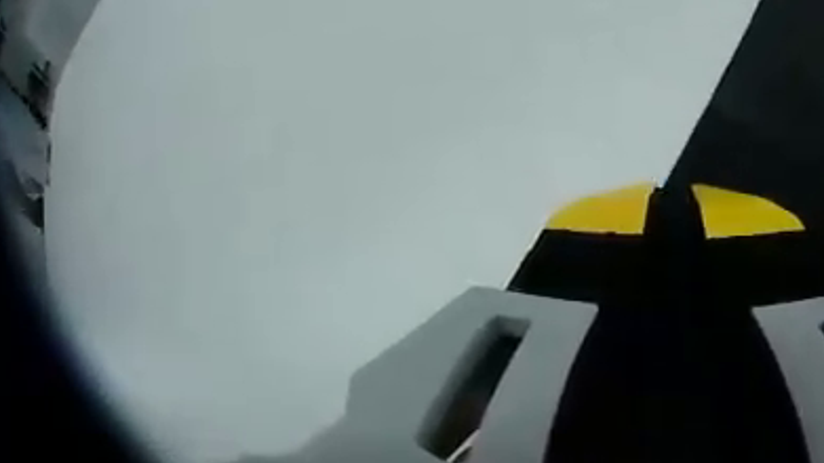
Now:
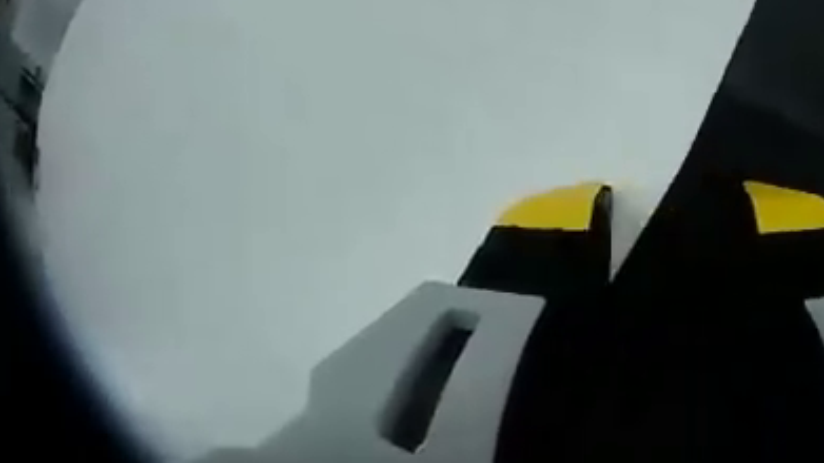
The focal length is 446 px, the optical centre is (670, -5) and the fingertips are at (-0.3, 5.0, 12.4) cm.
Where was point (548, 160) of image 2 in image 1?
[547, 172]
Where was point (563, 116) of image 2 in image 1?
[562, 133]
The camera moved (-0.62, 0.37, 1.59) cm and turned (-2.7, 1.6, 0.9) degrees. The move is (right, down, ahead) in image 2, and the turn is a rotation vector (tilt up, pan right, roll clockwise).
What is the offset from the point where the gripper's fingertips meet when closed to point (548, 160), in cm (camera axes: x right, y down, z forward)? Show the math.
In image 1: (547, 172)
Lens distortion: too large to triangulate
Depth by eye: about 13.1 cm
Right of the camera: about -3.9 cm
Down from the camera: about 5.2 cm
From the fingertips = (right, down, depth) - fingertips = (-3.9, 5.2, 13.1) - (-0.3, 5.0, 12.4) = (-3.6, 0.2, 0.7) cm
Between the fingers? maybe
